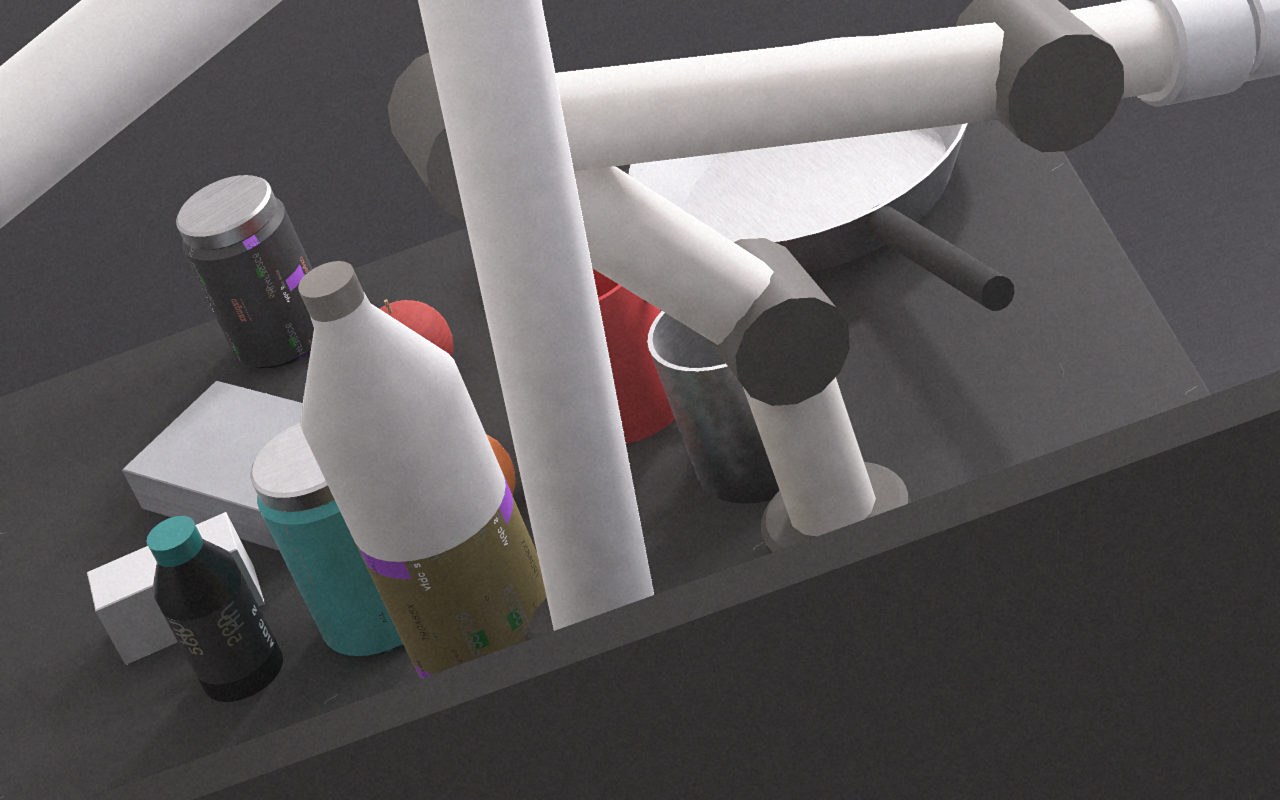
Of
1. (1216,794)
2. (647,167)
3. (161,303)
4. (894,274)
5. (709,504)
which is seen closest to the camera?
(1216,794)

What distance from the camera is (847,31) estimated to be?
3923 millimetres

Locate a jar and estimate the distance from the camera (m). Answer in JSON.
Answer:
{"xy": [249, 269], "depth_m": 1.962}

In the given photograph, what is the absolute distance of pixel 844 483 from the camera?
5.331 feet

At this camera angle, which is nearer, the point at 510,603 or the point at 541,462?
the point at 541,462

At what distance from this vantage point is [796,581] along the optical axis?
99.2 centimetres

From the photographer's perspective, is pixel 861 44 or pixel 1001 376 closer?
pixel 861 44

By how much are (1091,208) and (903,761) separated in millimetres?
889

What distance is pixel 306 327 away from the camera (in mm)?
2003

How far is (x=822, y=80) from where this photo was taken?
147.1 centimetres

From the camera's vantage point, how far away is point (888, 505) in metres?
1.648

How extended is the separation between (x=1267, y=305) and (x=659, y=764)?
2286 mm

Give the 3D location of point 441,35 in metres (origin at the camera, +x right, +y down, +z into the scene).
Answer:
(-0.087, -0.160, 1.278)

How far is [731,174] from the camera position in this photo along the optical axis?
79.84 inches

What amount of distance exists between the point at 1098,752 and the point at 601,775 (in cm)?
18.4

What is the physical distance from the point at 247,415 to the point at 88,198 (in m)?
2.363

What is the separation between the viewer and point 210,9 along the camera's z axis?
122.8 cm

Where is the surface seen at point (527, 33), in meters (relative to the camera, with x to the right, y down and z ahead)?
(-0.050, -0.161, 1.281)
